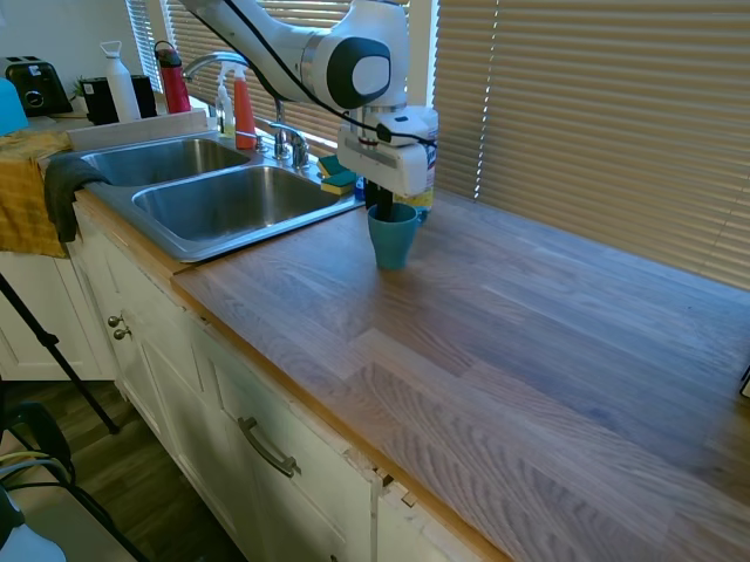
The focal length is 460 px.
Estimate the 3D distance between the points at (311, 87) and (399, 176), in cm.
17.6
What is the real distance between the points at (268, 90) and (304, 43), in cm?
9.9
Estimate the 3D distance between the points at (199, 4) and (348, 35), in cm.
18.0
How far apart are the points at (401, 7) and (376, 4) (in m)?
0.040
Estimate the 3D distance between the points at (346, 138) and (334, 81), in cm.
21.0
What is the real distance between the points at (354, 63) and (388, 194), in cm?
23.7
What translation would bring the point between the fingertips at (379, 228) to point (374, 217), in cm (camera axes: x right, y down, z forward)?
-0.8, -1.9, -1.3
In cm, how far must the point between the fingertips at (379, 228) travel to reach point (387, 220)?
2.5
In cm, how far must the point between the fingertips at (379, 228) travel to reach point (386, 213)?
3.9
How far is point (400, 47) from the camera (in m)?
0.618
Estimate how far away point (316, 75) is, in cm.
56.3
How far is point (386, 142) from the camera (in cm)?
65.2
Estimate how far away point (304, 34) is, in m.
0.580
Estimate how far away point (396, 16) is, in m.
0.597
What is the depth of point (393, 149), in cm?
65.3
